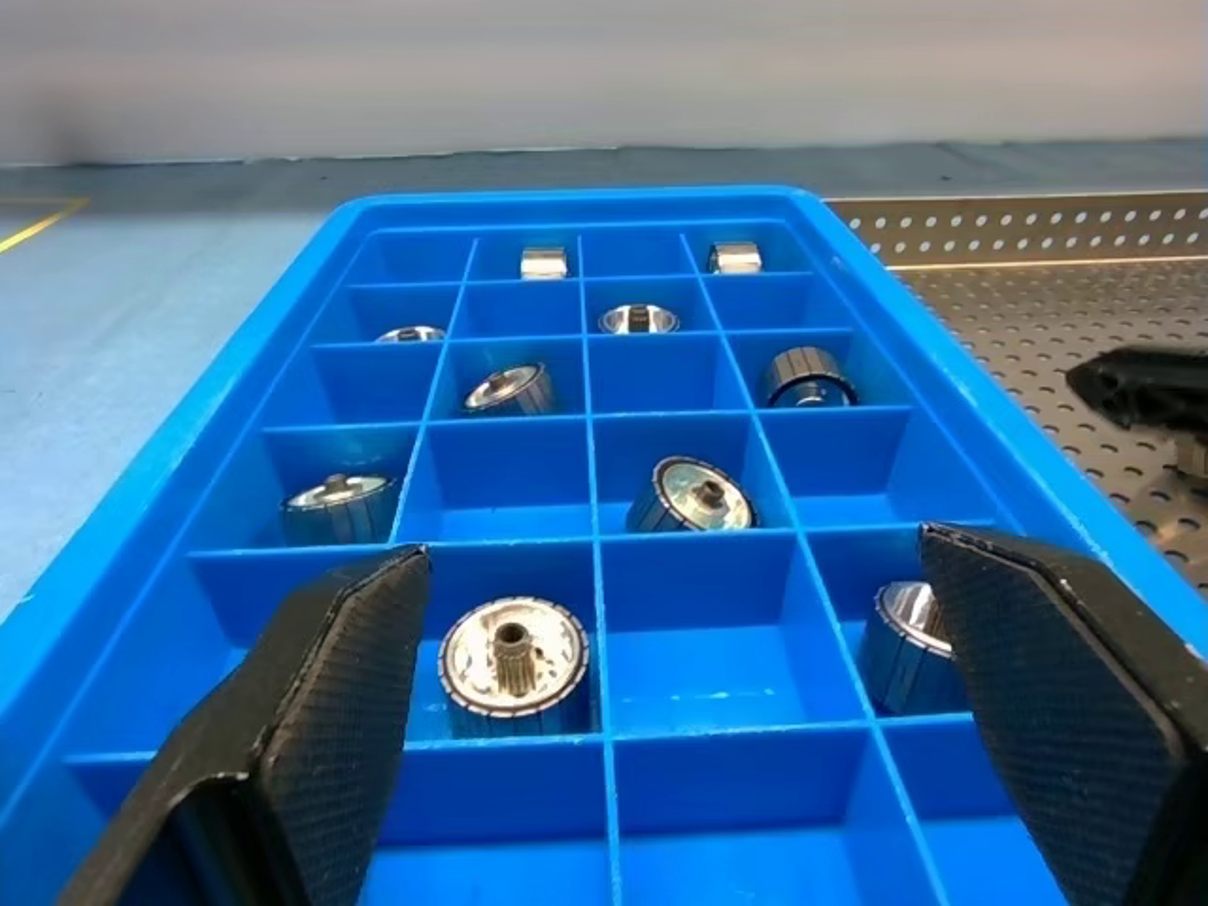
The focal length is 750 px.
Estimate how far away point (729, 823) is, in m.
0.17
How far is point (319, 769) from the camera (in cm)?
6.7
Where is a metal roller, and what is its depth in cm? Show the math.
Position in the image: (514, 655)
Opposite edges: (438, 669), (587, 663)
Apparent span = √((587 - 438)² + (669 - 663)²) = 149 px
Real span ≈ 3.5 cm
Depth = focal length · real span / apparent span = 750 · 3.5 / 149 = 17.6 cm
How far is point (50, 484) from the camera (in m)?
0.28
